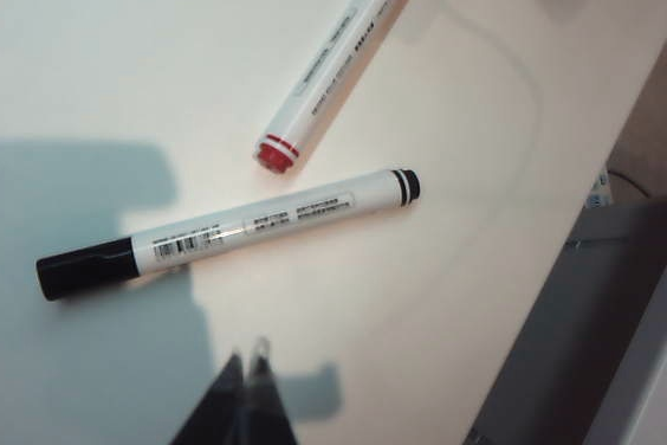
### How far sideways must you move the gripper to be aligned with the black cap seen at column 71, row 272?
Roughly 6.9 centimetres to the left for the black cap seen at column 71, row 272.

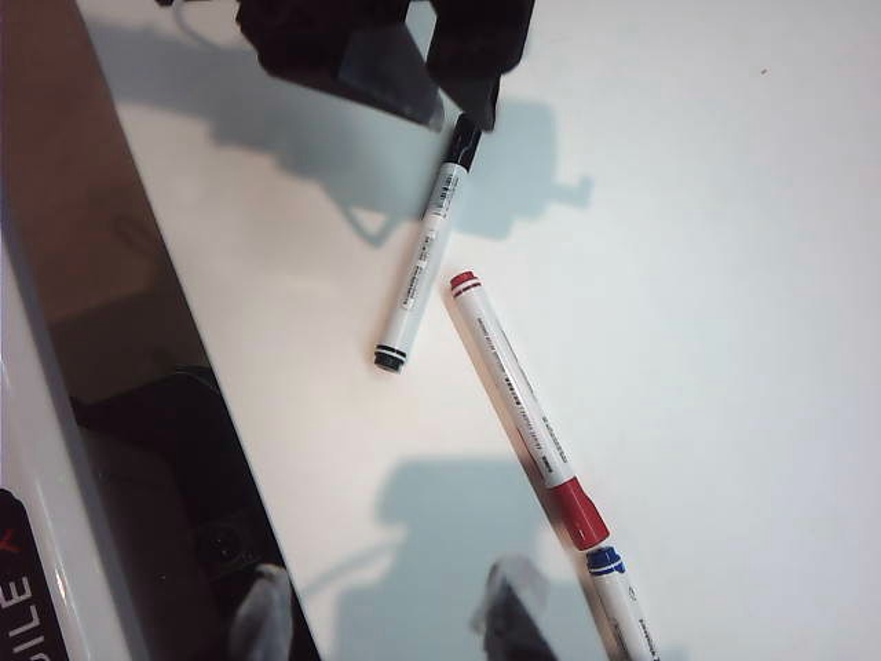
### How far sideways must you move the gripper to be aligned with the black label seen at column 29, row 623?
Roughly 17.9 centimetres to the left for the black label seen at column 29, row 623.

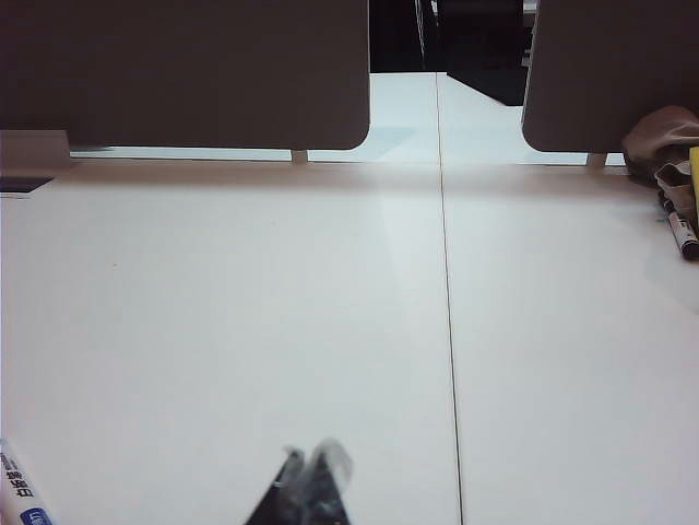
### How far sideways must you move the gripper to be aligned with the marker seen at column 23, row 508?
Roughly 16.1 centimetres to the left for the marker seen at column 23, row 508.

